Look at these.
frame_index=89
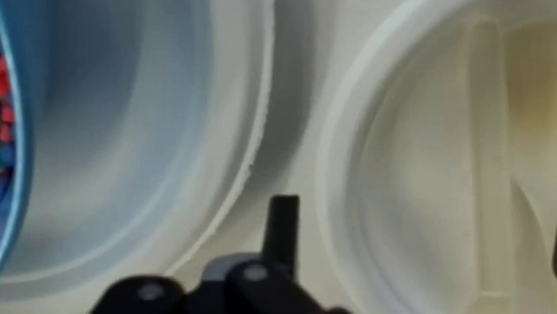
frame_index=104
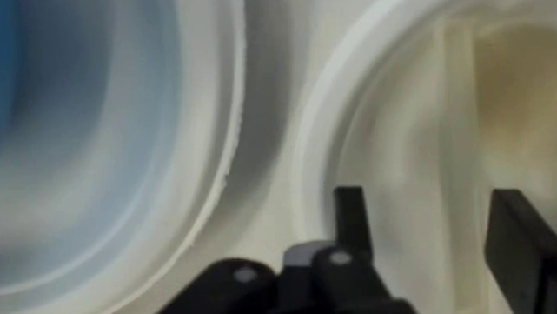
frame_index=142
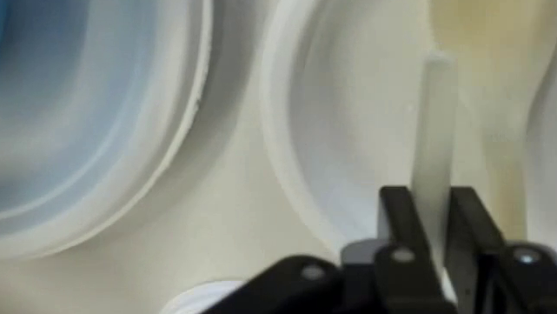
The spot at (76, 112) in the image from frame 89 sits 0.201 metres from the camera.
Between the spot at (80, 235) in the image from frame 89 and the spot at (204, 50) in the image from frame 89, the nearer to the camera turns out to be the spot at (204, 50) in the image from frame 89.
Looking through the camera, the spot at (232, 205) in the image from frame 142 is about 0.229 metres away.
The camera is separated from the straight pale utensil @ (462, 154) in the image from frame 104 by 0.168 metres.
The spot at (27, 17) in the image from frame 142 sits 0.206 metres from the camera.
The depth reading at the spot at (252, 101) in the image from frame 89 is 0.169 metres.
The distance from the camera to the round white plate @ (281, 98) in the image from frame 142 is 0.191 metres.
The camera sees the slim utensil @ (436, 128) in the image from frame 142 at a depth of 0.164 metres.
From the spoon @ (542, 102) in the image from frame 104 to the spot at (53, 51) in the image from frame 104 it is 0.133 metres.
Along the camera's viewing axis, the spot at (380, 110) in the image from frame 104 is 0.165 metres out.
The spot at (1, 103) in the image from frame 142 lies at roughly 0.223 metres from the camera.
